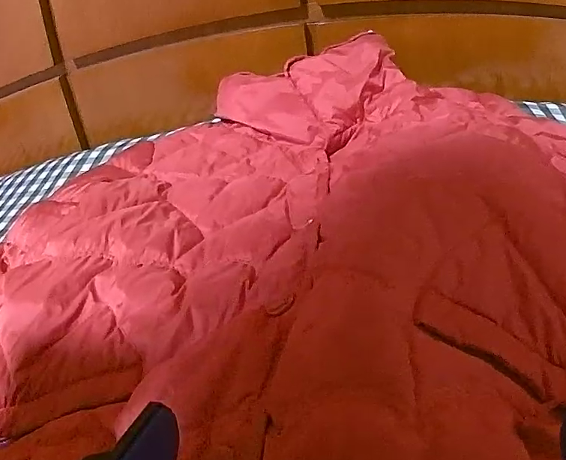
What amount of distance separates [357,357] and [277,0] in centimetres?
48.1

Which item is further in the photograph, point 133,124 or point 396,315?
point 133,124

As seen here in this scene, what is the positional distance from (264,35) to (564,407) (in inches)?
20.49

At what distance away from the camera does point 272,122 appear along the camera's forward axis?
421 millimetres

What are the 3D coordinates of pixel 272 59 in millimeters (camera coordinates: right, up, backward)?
(-19, 216, -555)

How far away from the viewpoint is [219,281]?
0.883ft

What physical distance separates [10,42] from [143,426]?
2.262ft

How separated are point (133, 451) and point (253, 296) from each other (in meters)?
0.17

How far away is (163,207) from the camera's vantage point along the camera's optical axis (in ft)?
1.12

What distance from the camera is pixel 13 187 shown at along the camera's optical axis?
0.60 meters

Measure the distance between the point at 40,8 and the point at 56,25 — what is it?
4.0cm

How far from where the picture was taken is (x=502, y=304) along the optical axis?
17.2cm

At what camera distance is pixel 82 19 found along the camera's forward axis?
0.54m

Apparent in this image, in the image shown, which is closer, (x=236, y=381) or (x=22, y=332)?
(x=236, y=381)

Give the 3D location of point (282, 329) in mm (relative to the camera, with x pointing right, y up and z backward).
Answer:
(-1, -41, -188)

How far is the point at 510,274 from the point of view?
181 millimetres

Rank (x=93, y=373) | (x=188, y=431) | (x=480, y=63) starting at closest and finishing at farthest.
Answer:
(x=188, y=431), (x=93, y=373), (x=480, y=63)

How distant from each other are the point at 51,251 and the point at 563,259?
0.32 m

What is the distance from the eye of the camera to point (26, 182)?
59.8 centimetres

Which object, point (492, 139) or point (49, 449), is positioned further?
point (492, 139)

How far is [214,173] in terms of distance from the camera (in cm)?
39.4

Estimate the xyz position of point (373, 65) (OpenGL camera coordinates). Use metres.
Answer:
(0.078, 0.152, -0.396)

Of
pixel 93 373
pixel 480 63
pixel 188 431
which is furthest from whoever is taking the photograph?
pixel 480 63
